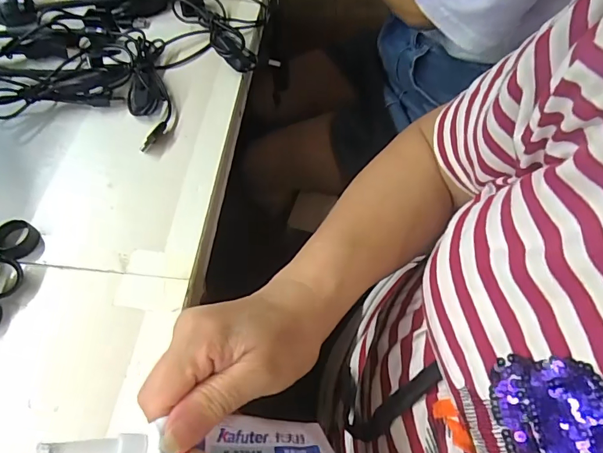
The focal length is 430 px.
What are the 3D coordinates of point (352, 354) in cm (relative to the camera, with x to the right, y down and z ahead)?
(4.5, 11.5, 39.0)

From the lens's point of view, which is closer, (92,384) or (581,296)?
(581,296)

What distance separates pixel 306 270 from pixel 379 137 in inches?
15.59

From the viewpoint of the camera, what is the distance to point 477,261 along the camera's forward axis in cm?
24.4

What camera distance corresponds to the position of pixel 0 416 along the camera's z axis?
0.797ft

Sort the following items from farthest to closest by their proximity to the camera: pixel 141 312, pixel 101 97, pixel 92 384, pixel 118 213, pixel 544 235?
pixel 101 97 > pixel 118 213 > pixel 141 312 > pixel 92 384 > pixel 544 235

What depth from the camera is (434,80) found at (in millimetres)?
605

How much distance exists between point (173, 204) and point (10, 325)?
0.448 feet

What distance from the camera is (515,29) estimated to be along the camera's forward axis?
0.438 meters

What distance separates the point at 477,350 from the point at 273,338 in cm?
10.6

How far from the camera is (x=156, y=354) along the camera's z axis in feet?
0.857

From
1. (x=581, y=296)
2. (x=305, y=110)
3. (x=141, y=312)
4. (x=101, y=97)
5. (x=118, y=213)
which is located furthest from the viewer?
(x=305, y=110)

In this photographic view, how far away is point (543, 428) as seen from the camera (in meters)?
0.201

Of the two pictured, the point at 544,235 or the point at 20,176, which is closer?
the point at 544,235

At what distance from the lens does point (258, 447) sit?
22.6 centimetres

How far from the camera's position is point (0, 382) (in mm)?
255

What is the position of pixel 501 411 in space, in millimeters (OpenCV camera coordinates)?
(95, 89, 213)

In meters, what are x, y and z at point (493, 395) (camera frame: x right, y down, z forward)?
(0.094, 0.083, 0.218)

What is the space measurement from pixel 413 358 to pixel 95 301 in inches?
8.52

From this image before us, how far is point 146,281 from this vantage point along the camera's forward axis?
0.956 ft

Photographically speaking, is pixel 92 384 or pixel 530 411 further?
pixel 92 384

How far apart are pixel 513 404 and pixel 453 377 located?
0.114 ft

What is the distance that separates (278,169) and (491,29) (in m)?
0.386
